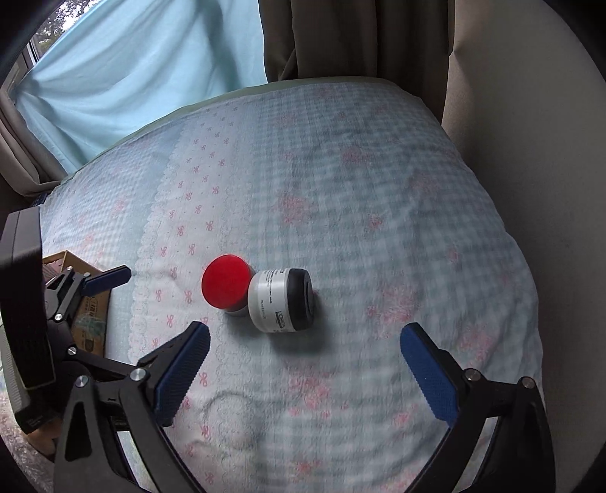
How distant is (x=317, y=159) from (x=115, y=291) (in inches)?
14.25

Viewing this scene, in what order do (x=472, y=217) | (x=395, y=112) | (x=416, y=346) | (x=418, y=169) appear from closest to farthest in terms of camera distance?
(x=416, y=346) → (x=472, y=217) → (x=418, y=169) → (x=395, y=112)

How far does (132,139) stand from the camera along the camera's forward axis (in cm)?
47.4

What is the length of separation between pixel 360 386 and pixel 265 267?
0.509 ft

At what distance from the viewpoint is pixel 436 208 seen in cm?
24.7

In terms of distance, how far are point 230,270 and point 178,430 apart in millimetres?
200

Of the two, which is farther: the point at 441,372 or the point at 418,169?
the point at 418,169

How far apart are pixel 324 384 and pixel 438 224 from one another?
213 millimetres

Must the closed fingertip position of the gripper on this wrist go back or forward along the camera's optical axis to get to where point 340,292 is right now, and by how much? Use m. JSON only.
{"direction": "forward", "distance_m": 0.096}

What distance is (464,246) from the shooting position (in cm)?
22.3

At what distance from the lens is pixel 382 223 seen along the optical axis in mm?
249

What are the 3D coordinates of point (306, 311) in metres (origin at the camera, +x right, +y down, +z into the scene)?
(0.003, 0.042, 0.185)

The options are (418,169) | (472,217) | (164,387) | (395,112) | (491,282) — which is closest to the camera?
(164,387)

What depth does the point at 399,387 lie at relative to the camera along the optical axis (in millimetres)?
177

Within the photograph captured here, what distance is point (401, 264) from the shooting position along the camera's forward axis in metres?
0.23

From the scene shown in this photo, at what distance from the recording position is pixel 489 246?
21.9cm

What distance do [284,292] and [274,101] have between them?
42.2 centimetres

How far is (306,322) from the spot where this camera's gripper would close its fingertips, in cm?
6.0

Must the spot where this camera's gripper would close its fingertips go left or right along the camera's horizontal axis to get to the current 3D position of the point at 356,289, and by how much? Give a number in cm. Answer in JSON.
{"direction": "right", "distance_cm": 5.0}

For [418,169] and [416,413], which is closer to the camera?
[416,413]

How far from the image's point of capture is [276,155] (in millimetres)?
322

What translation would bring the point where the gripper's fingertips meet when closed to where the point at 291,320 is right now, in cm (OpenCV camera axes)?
(-1.1, 1.3, 5.3)

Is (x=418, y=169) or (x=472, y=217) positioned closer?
(x=472, y=217)

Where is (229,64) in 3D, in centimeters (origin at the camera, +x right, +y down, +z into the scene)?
(-25.9, -67.4, 56.8)

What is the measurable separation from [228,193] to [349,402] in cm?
29.2

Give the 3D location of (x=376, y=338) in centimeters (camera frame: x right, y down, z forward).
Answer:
(6.8, 7.4, 20.1)

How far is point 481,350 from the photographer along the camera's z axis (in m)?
0.17
